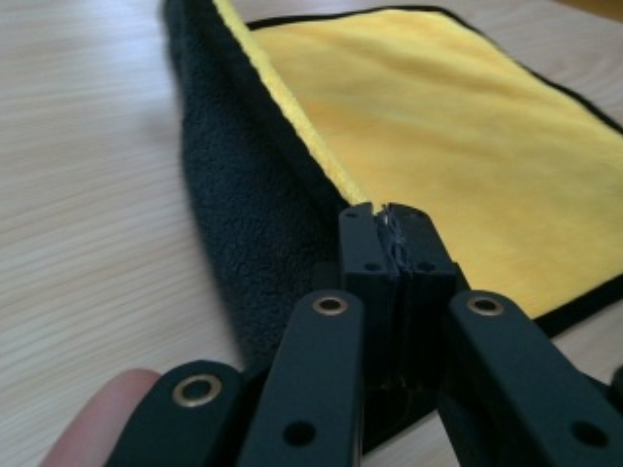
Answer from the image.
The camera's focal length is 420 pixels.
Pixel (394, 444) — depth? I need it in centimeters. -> The distance from the camera to pixel (394, 444) is 14.3 centimeters.
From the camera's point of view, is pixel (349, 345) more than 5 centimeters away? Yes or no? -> yes
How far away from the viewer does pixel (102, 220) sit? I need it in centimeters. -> The range from the camera to pixel (102, 220) is 19.7 centimeters.
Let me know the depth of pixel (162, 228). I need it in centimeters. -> Pixel (162, 228) is at a depth of 19.7 centimeters.
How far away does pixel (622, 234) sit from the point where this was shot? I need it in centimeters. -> Looking through the camera, pixel (622, 234) is about 22.1 centimeters away.
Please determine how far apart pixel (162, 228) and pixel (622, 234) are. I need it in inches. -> Taking depth into account, pixel (162, 228) and pixel (622, 234) are 9.5 inches apart.
